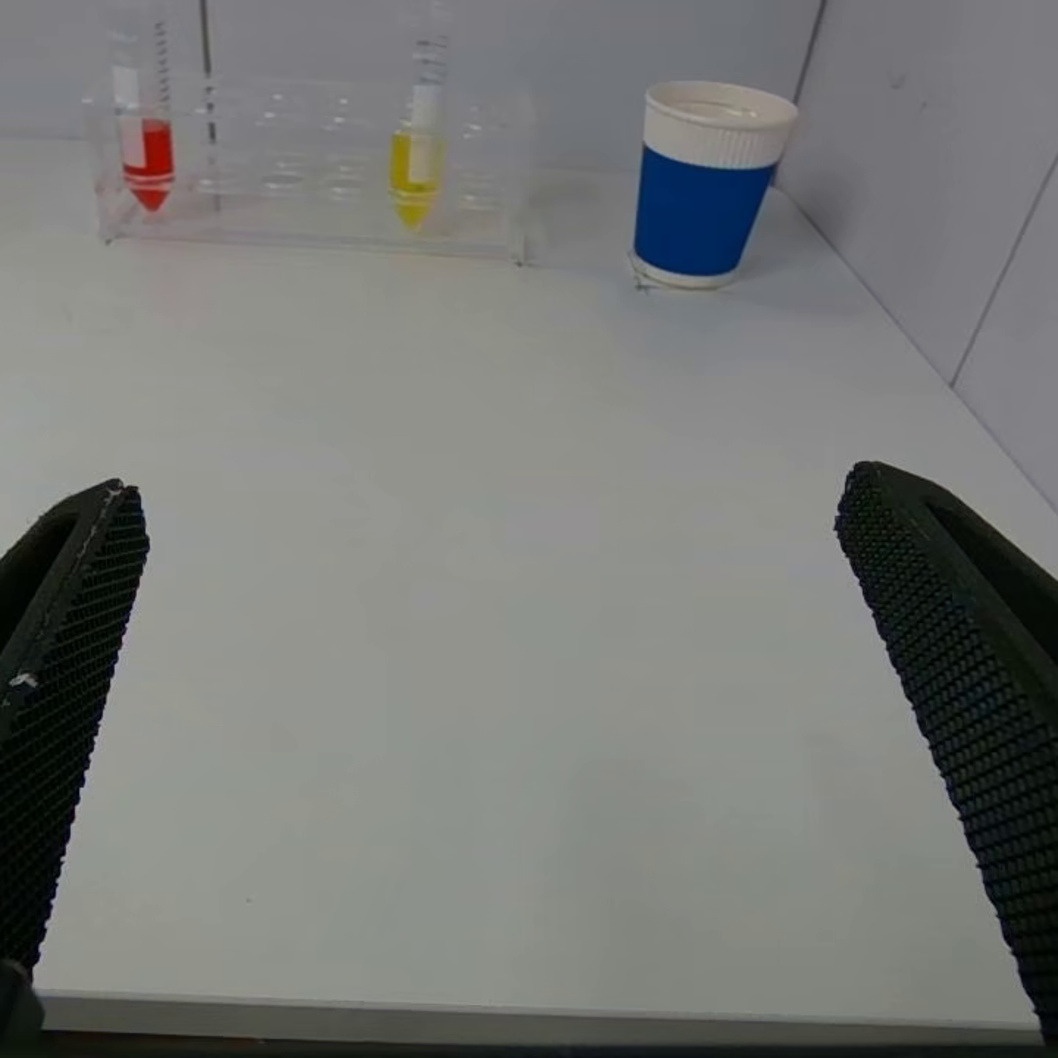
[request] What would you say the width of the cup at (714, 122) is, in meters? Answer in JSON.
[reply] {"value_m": 0.06}
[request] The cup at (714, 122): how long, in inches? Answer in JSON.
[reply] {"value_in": 4}
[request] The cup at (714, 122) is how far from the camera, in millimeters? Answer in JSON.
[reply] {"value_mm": 459}
